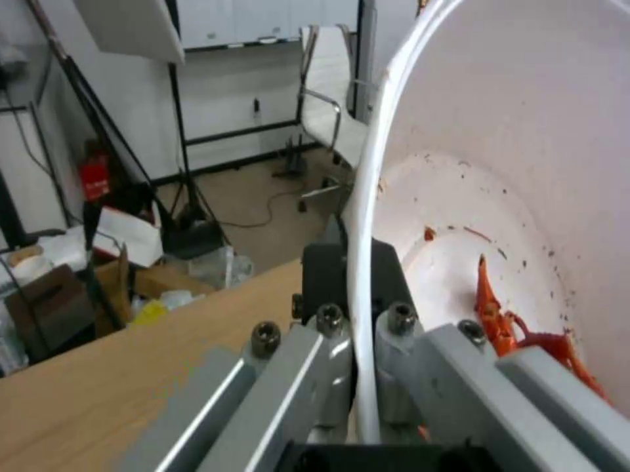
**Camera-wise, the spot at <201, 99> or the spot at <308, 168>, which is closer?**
The spot at <201, 99> is closer.

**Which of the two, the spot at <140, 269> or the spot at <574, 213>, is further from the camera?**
The spot at <140, 269> is the more distant one.

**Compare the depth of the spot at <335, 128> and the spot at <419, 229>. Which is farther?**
The spot at <335, 128> is farther.

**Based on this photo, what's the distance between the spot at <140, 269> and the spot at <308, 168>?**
Straight line: 1.83 meters.

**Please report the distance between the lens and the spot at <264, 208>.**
Around 2.57 meters.

